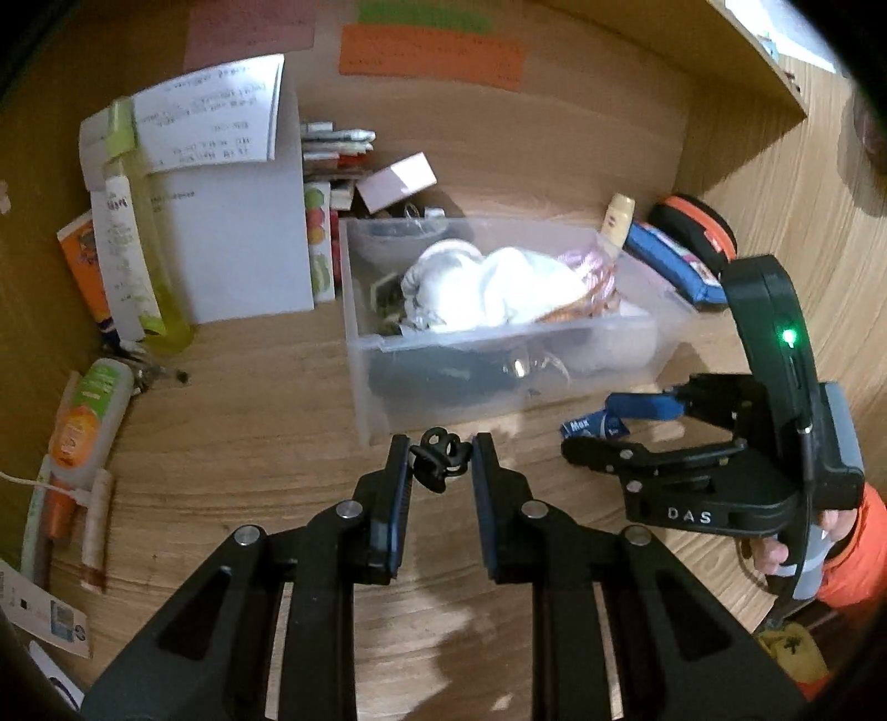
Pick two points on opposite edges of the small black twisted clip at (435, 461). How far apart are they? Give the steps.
Real span ≈ 2.2 cm
Opposite edges: (417, 480), (459, 438)
Span in pixels = √((459 - 417)² + (480 - 438)²) = 59 px
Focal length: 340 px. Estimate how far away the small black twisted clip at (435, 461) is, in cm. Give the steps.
Depth = focal length × real span / span in pixels = 340 × 2.2 / 59 = 12.7 cm
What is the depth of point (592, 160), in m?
0.384
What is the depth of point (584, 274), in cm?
19.0
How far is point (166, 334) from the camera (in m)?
0.213
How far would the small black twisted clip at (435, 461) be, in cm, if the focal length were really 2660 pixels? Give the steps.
Depth = focal length × real span / span in pixels = 2660 × 2.2 / 59 = 99.2 cm
